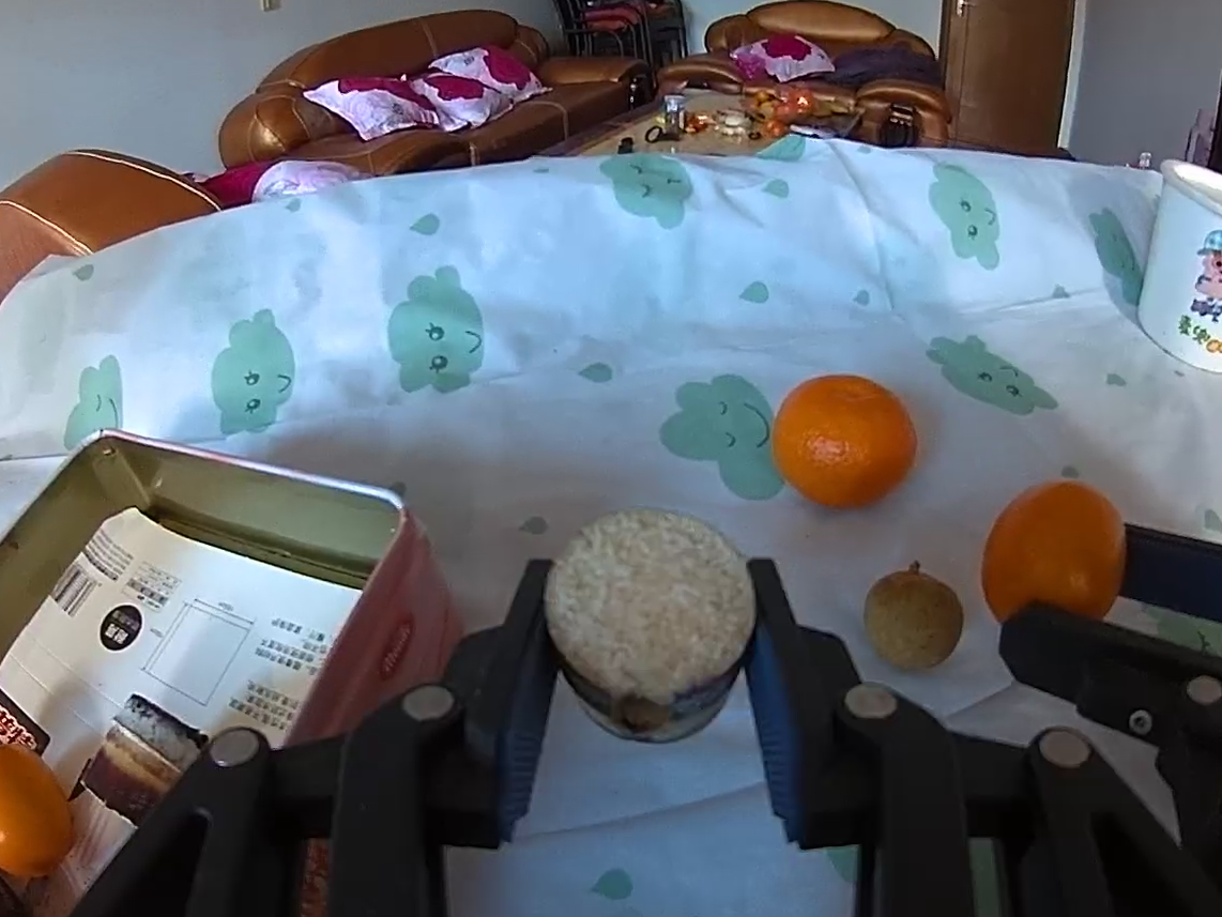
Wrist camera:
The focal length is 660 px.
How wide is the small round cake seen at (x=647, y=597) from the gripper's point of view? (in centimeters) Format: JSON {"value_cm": 3.1}
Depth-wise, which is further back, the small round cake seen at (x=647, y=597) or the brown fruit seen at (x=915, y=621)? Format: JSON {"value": "brown fruit"}
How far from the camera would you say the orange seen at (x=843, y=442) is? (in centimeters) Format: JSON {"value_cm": 19.0}
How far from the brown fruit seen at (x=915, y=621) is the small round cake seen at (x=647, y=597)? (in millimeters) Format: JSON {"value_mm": 84}
